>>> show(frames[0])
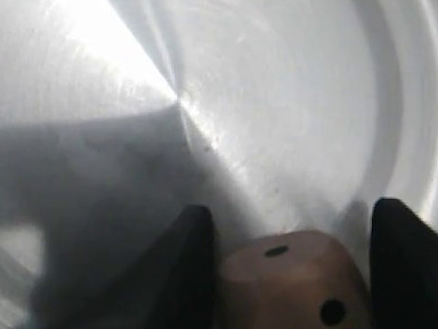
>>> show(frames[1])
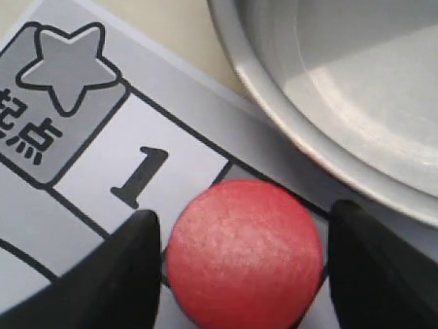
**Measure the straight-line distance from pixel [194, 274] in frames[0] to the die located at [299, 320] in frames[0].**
0.023 m

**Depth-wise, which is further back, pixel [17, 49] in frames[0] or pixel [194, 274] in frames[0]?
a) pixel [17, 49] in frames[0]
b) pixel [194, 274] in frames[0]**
a) pixel [17, 49] in frames[0]

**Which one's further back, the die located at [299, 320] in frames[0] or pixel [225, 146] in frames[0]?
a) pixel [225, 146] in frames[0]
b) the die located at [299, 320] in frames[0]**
a) pixel [225, 146] in frames[0]

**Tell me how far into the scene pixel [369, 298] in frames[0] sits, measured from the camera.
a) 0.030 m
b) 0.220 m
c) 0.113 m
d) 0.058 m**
c) 0.113 m

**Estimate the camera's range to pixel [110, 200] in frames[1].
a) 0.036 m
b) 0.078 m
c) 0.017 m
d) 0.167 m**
d) 0.167 m

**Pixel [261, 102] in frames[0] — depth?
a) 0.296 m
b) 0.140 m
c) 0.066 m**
b) 0.140 m

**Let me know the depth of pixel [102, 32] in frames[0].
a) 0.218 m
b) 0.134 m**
b) 0.134 m

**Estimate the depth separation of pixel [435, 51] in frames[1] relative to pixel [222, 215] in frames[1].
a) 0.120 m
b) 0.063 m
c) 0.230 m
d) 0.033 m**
b) 0.063 m

